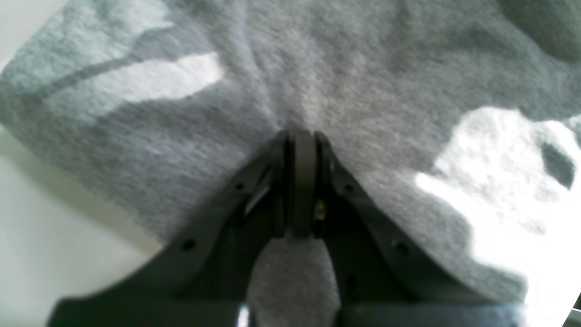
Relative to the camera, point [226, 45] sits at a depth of 0.123 metres.
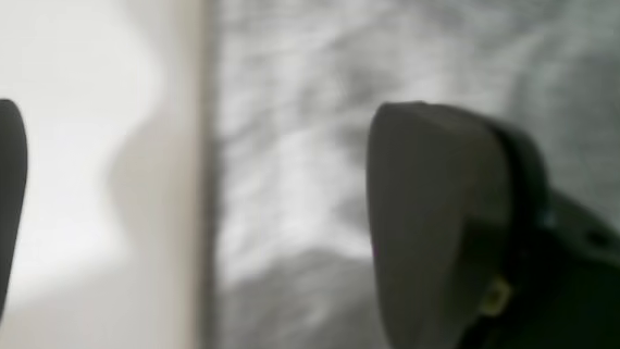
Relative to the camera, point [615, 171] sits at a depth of 0.178 metres.
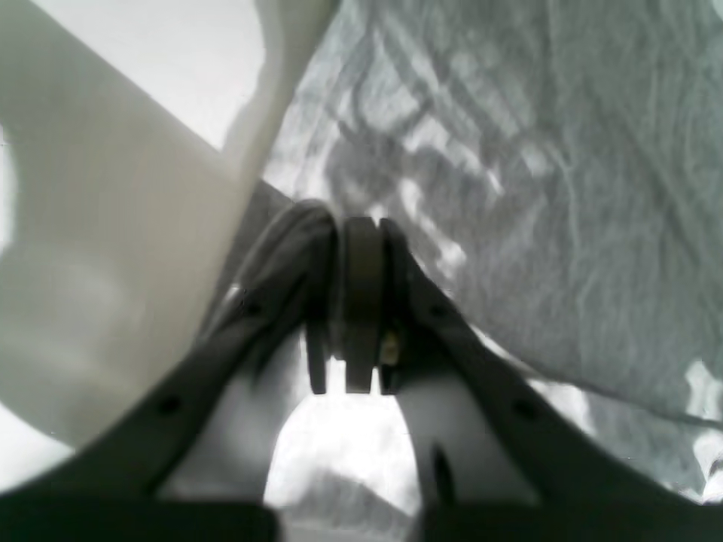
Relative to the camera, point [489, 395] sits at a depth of 0.065 metres.
